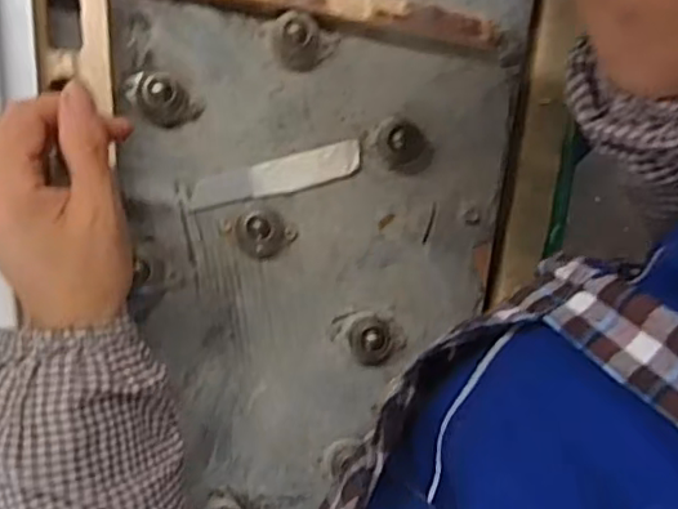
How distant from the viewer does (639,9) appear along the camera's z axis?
0.27m

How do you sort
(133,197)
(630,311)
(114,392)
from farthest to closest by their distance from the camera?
1. (133,197)
2. (114,392)
3. (630,311)

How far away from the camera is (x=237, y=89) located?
451 millimetres

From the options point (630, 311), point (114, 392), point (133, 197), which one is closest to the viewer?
point (630, 311)

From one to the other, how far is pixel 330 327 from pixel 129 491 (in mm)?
163

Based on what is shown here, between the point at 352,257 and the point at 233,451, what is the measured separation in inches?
5.53

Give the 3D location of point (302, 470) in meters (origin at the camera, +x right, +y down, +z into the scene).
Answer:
(-0.023, 0.135, 0.456)

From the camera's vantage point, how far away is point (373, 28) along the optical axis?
452 mm

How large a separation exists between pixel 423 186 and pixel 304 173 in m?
0.07

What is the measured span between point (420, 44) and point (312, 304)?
0.17 meters

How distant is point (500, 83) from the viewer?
0.47 m

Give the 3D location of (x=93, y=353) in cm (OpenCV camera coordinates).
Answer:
(-11.3, 4.6, 33.7)

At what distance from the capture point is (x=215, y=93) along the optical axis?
1.475ft

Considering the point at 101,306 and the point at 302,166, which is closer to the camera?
the point at 101,306

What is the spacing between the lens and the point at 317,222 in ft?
1.50

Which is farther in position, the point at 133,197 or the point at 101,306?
the point at 133,197

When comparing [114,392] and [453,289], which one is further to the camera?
[453,289]

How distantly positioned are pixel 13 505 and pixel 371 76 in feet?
1.01

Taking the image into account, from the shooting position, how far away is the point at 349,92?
1.502 feet

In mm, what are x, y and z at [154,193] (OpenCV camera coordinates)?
(-111, -36, 446)

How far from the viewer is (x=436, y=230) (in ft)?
1.53

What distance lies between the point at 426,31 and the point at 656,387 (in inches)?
10.75

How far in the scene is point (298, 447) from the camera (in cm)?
45.5
